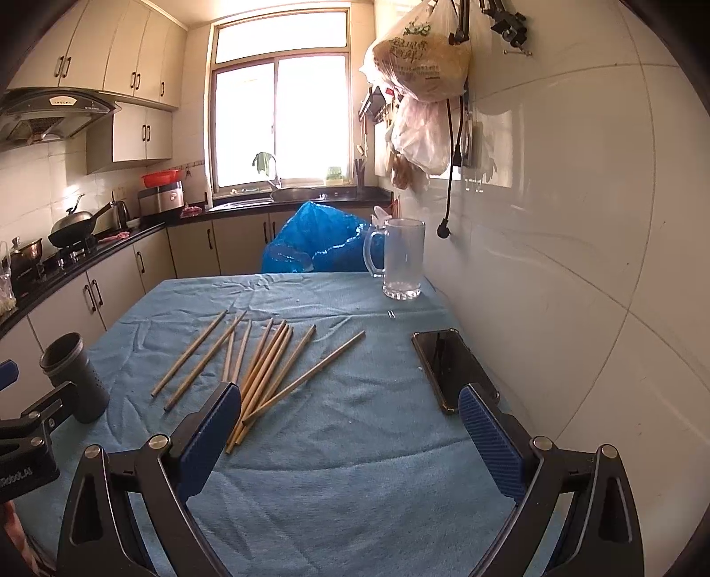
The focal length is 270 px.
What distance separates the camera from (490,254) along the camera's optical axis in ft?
1.697

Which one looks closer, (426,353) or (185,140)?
(426,353)

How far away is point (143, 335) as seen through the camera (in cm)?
40.6

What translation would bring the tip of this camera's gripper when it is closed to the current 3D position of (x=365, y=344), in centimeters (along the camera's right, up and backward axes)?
(2.3, -2.1, -28.0)

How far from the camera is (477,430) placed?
9.0 cm

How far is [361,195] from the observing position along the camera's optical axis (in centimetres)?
170.9

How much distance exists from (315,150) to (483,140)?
5.595 ft

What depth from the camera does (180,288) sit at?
1.942 ft

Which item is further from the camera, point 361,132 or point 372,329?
point 361,132

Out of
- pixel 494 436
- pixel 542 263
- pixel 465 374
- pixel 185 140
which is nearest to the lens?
pixel 494 436

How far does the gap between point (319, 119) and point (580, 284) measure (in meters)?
2.091

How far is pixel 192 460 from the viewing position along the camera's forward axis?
0.210ft

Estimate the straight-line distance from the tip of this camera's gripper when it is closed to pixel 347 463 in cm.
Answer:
15.4

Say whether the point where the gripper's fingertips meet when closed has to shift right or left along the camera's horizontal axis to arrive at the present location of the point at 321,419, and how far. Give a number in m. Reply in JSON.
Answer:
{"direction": "left", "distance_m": 0.032}

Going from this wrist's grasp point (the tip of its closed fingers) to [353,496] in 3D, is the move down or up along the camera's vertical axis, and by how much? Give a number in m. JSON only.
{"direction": "down", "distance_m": 0.131}

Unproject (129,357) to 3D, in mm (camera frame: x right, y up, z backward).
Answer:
(-374, -87, -344)

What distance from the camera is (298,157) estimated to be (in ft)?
6.121

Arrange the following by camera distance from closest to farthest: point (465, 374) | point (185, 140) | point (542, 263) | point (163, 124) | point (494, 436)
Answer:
point (494, 436)
point (465, 374)
point (542, 263)
point (163, 124)
point (185, 140)

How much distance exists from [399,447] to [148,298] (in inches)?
25.26

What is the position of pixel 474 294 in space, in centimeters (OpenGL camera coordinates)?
(29.4, 3.0, -60.0)

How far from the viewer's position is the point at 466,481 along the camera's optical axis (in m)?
0.202

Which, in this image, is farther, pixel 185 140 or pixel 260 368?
pixel 185 140

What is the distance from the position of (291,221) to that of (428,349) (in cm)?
64.2

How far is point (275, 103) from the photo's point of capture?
1.631 meters

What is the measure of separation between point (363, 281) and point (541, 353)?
404 millimetres

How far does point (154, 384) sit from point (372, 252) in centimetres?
61.5

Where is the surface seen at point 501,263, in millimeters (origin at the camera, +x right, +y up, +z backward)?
(302, 86, -481)
